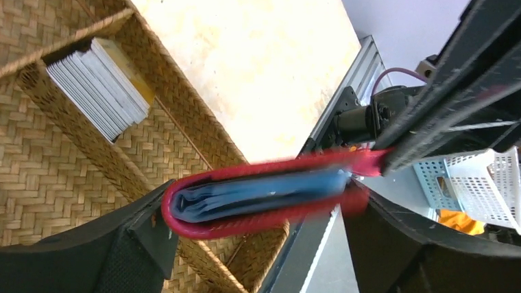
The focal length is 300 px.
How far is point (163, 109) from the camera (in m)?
0.293
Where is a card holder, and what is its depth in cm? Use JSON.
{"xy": [254, 221], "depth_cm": 10.8}
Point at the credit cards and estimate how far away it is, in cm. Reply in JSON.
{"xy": [99, 84], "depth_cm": 18.7}
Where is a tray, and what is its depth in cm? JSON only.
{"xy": [29, 160], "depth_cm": 21.1}
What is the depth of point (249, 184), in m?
0.110
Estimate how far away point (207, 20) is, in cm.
35.2
